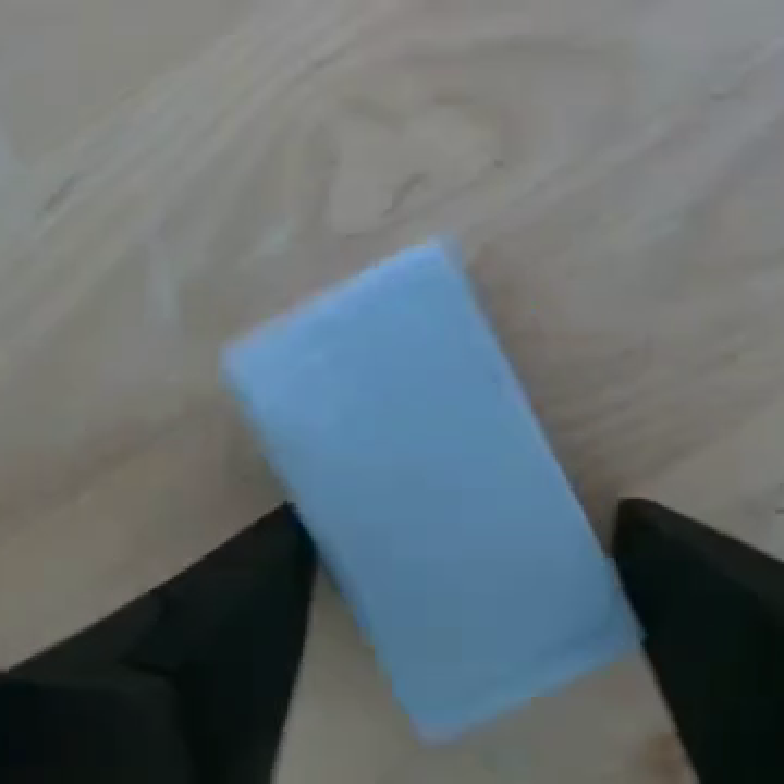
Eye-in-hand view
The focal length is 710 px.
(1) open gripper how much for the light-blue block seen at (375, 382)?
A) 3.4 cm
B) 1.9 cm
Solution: A) 3.4 cm
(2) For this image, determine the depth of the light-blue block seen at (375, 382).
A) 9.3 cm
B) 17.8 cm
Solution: A) 9.3 cm
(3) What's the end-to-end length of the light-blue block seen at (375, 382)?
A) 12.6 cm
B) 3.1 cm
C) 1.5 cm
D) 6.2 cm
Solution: D) 6.2 cm
